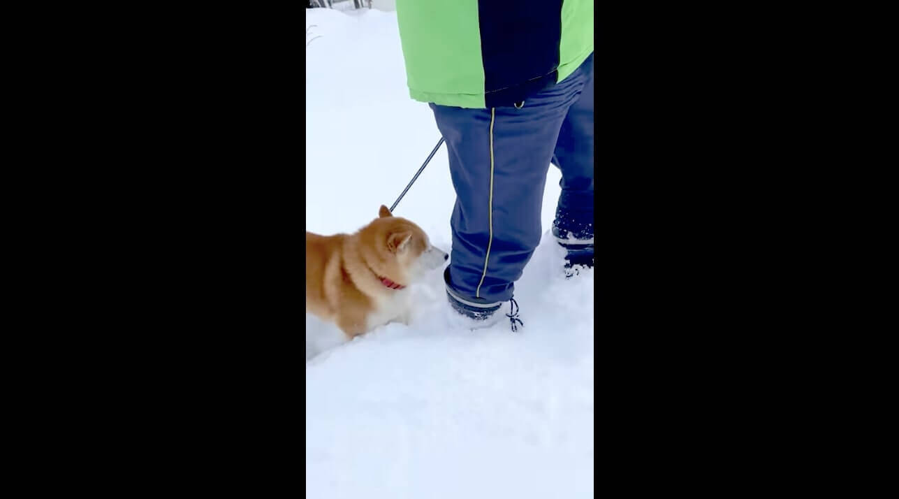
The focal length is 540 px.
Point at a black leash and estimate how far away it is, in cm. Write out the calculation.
Pixel: (417, 173)
Edges: (390, 211), (442, 138)
Size in pixels = sqrt((442 - 390)^2 + (211 - 138)^2) = 90 px
Real size: about 27.0 cm
Depth = focal length * real size / size in pixels = 540 * 27.0 / 90 = 162.0 cm
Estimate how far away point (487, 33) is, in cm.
96.5
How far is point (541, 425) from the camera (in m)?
1.05
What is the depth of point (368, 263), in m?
1.52
